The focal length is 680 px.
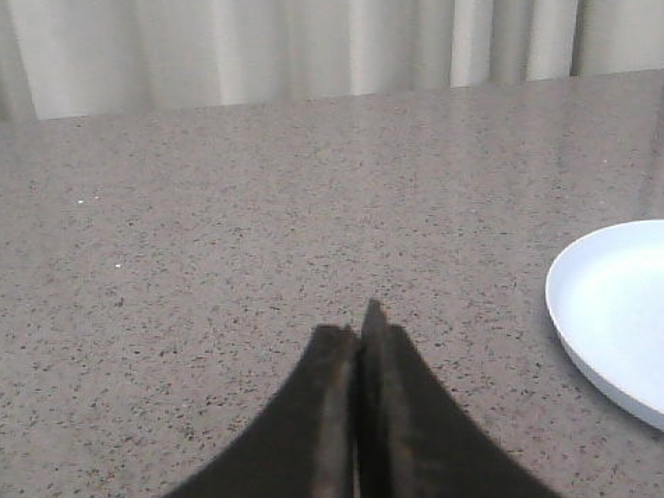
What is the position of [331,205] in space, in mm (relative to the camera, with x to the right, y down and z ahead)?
(0, -32, 506)

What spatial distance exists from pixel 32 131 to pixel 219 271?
0.320 meters

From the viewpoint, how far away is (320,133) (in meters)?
0.622

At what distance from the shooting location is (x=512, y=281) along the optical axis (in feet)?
1.363

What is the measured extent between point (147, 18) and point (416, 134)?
28.8cm

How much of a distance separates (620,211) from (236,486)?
463 millimetres

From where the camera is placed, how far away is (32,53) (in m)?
0.651

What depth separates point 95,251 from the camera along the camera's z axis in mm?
469

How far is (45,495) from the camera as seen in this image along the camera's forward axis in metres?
0.306

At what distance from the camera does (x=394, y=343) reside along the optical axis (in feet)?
0.359

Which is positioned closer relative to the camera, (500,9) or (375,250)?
(375,250)

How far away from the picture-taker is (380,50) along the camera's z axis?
688 millimetres

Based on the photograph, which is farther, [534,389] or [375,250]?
[375,250]

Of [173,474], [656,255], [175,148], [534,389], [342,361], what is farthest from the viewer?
[175,148]

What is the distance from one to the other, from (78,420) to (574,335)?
254 mm

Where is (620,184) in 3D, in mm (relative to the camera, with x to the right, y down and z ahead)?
(219, -49, 512)

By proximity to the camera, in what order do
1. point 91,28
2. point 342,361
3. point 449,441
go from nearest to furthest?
point 449,441 < point 342,361 < point 91,28

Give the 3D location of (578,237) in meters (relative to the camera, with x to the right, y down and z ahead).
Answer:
(0.165, -0.007, 0.452)

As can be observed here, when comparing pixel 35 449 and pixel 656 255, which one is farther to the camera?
pixel 656 255

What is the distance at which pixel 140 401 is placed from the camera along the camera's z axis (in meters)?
0.350

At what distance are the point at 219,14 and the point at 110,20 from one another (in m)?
0.104

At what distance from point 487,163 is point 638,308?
0.662 feet

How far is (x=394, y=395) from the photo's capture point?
93 millimetres
